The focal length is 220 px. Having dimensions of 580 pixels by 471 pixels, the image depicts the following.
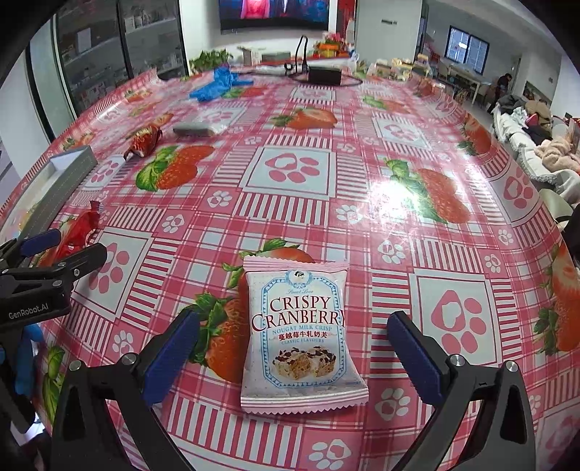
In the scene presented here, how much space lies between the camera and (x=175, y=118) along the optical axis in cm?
27.8

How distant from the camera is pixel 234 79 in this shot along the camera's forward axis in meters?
0.372

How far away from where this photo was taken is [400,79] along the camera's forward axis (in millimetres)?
884

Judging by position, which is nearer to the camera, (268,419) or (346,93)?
(268,419)

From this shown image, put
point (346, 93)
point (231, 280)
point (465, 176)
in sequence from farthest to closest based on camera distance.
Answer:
point (346, 93)
point (465, 176)
point (231, 280)

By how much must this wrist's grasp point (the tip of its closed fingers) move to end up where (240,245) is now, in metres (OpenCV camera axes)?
(-0.034, -0.038, 0.011)

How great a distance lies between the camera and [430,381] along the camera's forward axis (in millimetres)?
59

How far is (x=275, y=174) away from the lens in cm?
18.0

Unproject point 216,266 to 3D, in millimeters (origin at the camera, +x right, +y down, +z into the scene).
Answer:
(-46, 12, 131)

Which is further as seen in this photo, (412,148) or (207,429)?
(412,148)

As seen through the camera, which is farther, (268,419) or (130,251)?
(130,251)

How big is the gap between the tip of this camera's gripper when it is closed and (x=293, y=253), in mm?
33

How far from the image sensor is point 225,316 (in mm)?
114

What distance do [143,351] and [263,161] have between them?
0.574ft

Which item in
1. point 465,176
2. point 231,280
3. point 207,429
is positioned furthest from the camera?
point 465,176

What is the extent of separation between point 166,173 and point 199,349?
6.76 inches

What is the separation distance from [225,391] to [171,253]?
9.4 centimetres

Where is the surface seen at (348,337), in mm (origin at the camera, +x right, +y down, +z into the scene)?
(29, 47, 107)

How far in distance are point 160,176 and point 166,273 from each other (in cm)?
11.6

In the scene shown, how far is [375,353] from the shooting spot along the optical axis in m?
0.102

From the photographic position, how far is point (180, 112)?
293 mm

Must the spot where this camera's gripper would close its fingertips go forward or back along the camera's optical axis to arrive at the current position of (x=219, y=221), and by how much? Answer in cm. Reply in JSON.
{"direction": "forward", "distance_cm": 2.1}

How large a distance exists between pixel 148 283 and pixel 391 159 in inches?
9.37

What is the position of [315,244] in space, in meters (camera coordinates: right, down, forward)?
(0.015, -0.002, 0.140)

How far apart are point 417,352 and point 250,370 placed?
2.77 inches

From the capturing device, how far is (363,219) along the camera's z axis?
0.152 meters

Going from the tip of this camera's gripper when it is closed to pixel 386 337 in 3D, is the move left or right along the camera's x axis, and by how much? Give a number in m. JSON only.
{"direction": "right", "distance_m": 0.050}
